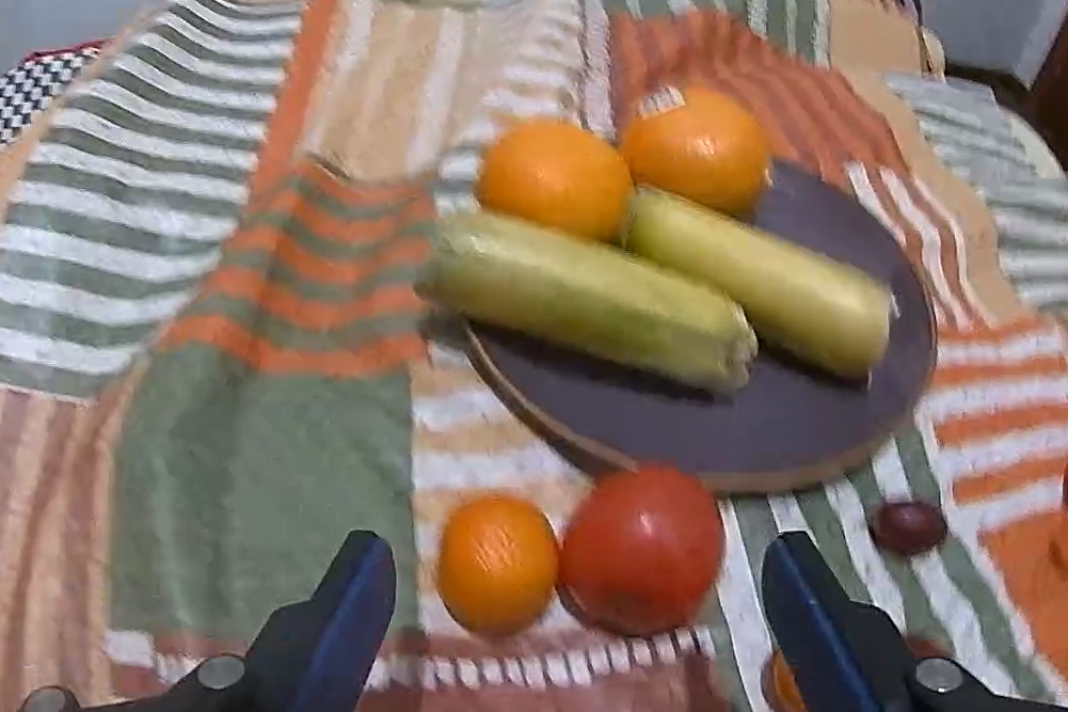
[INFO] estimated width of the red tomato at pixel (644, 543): 1.6 inches
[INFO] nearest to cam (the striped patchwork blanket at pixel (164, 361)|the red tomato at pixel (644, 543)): the red tomato
